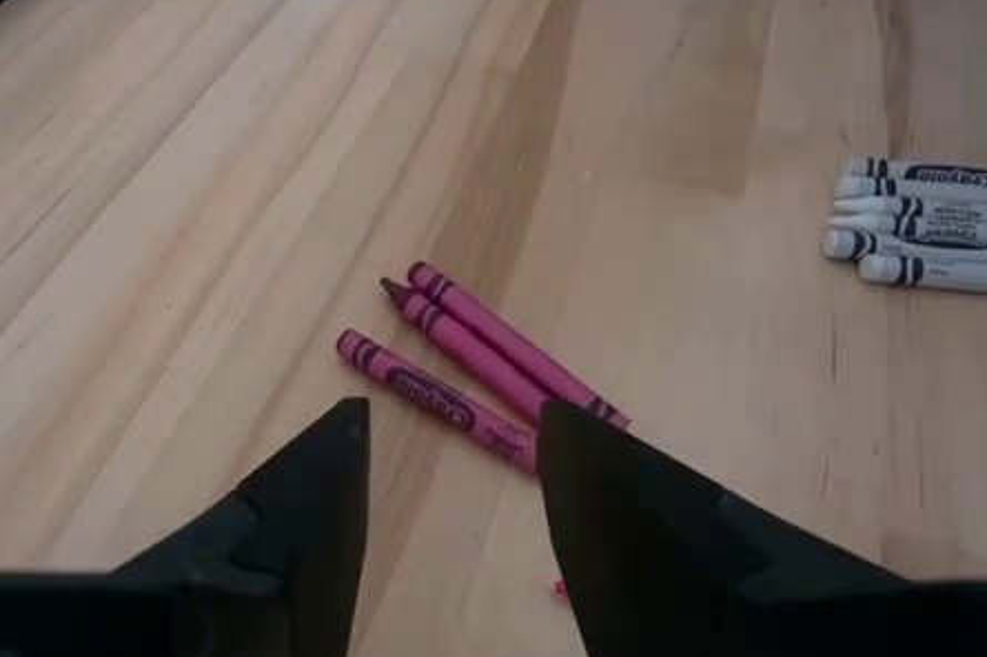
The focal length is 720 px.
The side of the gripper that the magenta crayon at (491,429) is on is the right.
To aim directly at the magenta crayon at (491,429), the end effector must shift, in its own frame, down.
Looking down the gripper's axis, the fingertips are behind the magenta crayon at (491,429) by 3.0 in.
